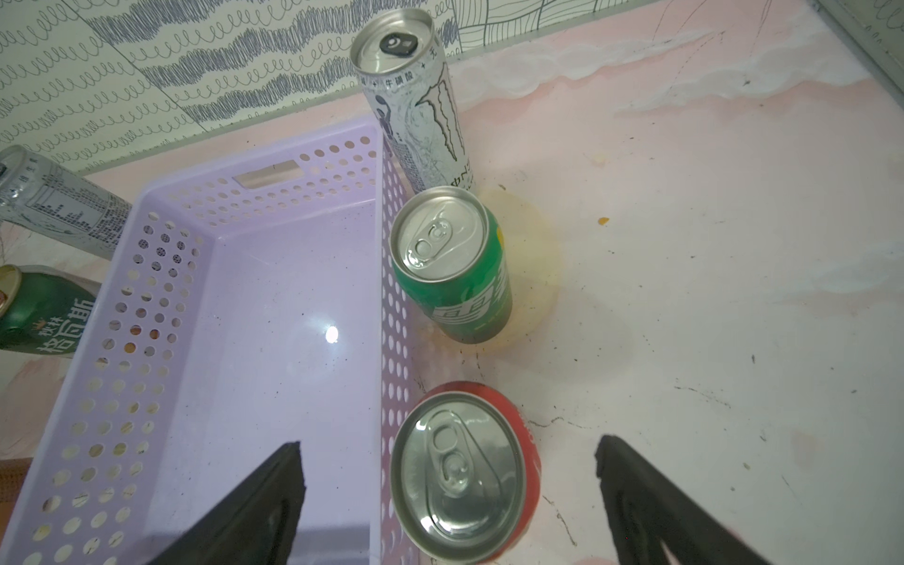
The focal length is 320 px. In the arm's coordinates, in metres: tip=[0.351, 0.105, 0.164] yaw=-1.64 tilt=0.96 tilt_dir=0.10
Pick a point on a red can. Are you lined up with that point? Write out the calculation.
Red can: at (459, 478)
Where the gripper would land, going straight down: (469, 455)
Offset right in the picture: about -0.004 m
Offset up in the picture: about -0.007 m
Picture right, in the arm's axes = (cos(yaw), sin(yaw)) = (cos(-1.64), sin(-1.64)) = (-0.069, -0.998)
Picture up, in the arm's axes = (-sin(yaw), cos(yaw)) = (0.998, -0.069)
Move = offset right * picture right + offset up * picture up = -0.004 * (-0.069, -0.998) + (-0.007) * (0.998, -0.069) = (-0.007, 0.004) m
New position = tip + move = (0.351, 0.105) + (-0.007, 0.004) = (0.344, 0.109) m
Length of the move = sqrt((-0.007)^2 + 0.004^2) = 0.008 m
Lined up (within 0.02 m)? 0.008 < 0.02, so yes
